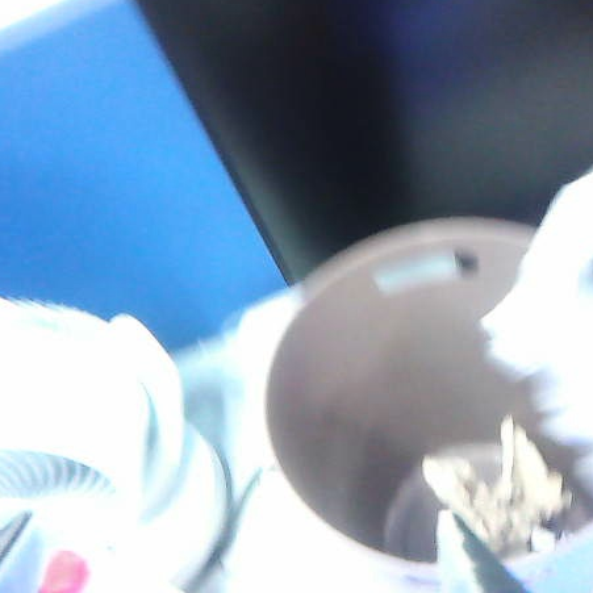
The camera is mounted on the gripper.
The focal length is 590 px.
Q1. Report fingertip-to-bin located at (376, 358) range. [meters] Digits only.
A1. 0.346

